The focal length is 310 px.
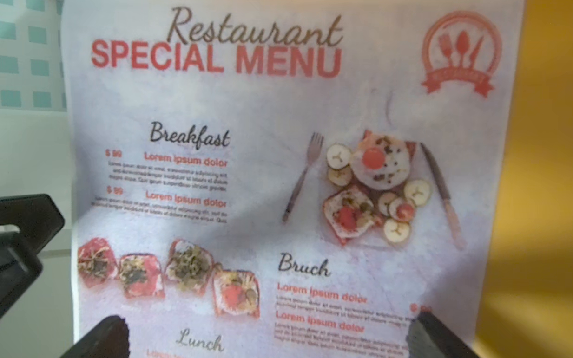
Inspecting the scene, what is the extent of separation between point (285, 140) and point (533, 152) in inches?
2.71

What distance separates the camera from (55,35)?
24.01 inches

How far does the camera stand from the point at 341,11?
0.10 meters

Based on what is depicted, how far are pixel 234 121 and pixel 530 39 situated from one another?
0.09m

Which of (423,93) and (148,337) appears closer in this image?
(423,93)

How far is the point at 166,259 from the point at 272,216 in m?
0.04

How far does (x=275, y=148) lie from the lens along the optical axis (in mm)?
105

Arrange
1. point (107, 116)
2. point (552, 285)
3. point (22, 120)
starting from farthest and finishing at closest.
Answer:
point (22, 120) → point (107, 116) → point (552, 285)

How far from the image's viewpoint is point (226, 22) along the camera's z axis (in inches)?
3.88

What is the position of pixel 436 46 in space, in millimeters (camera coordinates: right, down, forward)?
(45, -38, 95)

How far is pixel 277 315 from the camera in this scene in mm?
114

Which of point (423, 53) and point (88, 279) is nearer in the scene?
point (423, 53)

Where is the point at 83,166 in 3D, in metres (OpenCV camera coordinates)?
(-0.077, -0.004, 0.114)

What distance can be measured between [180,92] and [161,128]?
0.56 inches

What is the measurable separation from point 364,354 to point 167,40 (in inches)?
4.80

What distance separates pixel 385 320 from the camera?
0.11 meters

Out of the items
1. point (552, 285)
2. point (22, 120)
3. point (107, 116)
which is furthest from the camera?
point (22, 120)

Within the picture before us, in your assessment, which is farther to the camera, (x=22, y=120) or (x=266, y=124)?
(x=22, y=120)

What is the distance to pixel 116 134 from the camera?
111mm

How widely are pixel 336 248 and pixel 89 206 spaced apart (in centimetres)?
9.4

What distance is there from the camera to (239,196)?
10.9cm

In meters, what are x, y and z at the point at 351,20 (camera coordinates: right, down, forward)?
(0.020, -0.046, 0.095)

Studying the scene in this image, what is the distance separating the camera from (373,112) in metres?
0.10
